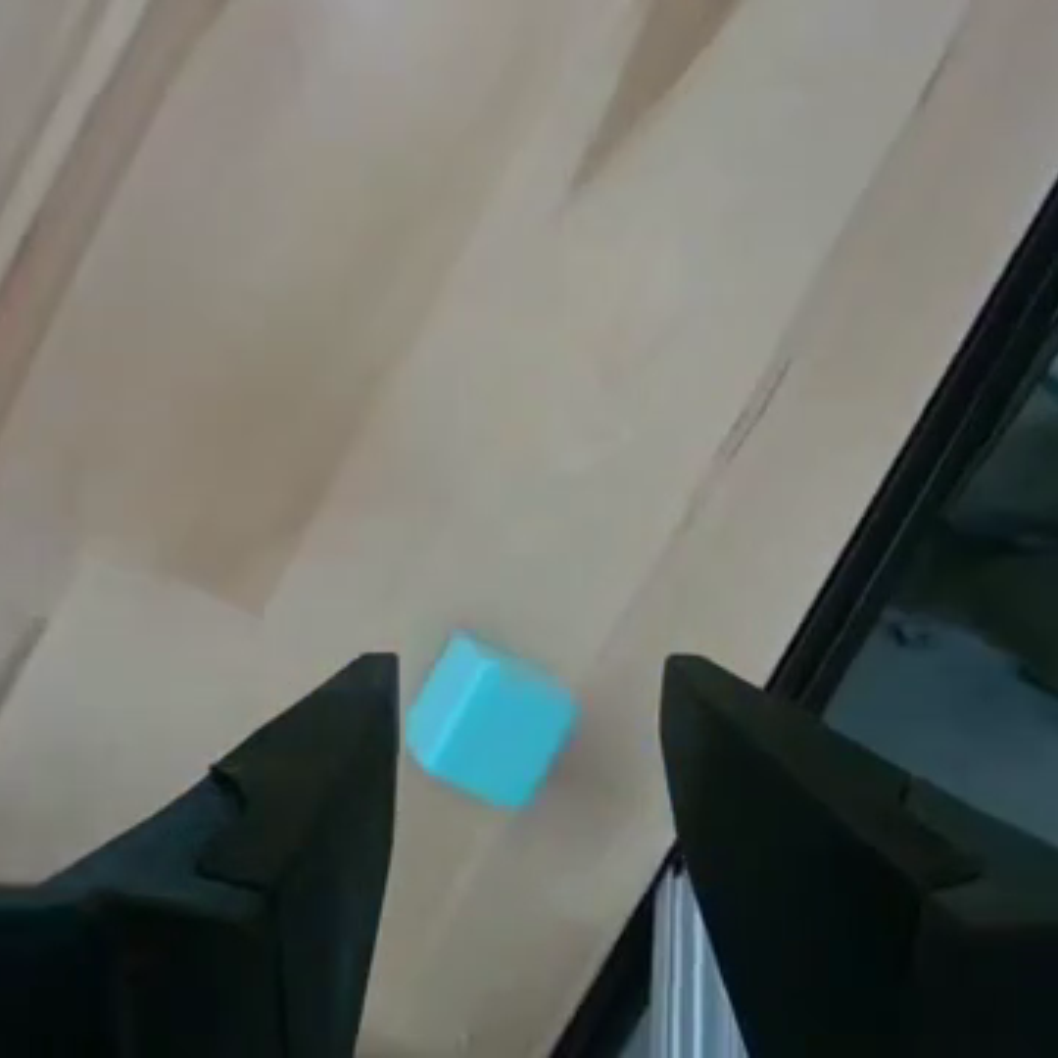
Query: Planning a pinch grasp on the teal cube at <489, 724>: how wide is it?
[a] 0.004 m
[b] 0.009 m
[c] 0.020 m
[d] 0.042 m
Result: d
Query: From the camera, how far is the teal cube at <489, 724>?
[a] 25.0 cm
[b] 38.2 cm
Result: a
